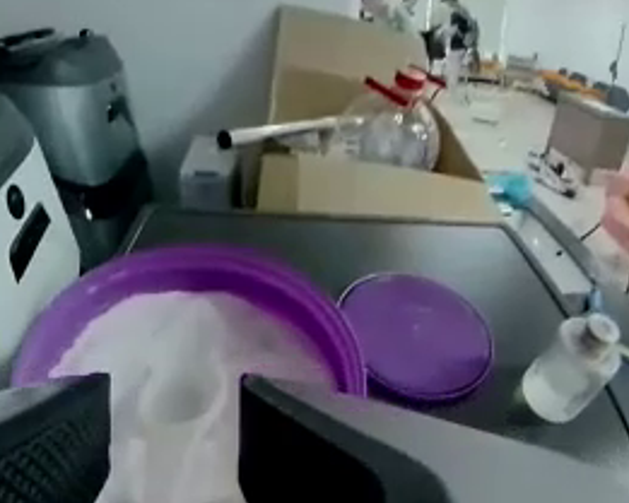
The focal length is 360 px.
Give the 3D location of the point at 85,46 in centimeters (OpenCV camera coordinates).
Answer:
(-57.1, -54.6, 73.1)

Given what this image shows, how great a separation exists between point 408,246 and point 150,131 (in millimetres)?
1177

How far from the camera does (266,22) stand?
3.769ft

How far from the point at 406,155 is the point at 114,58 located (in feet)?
2.811

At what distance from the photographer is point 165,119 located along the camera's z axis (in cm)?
127.9

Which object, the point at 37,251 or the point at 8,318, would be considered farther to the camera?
the point at 37,251

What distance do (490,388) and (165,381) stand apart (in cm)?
32.3

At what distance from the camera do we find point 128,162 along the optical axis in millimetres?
1026

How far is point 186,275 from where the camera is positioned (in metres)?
0.227

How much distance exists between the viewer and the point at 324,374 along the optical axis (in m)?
0.198

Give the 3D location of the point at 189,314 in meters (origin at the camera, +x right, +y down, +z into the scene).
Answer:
(-0.077, 0.042, 0.224)

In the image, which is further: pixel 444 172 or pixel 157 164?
pixel 157 164

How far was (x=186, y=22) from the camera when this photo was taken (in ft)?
3.539

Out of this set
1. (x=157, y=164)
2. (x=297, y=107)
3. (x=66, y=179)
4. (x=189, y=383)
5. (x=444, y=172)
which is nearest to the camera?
(x=189, y=383)

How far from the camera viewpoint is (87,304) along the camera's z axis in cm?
18.7

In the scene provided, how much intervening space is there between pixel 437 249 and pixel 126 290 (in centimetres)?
43.9

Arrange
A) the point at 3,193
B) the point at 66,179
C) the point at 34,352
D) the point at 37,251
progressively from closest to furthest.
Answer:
1. the point at 34,352
2. the point at 3,193
3. the point at 37,251
4. the point at 66,179

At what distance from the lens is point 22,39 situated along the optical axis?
0.682 meters

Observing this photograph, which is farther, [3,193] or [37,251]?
[37,251]

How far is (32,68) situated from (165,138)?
27.85 inches

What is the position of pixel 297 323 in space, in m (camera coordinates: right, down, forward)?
(-0.009, 0.043, 0.225)

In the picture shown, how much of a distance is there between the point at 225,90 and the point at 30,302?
1.106 metres

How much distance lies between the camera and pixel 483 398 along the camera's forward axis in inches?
14.25
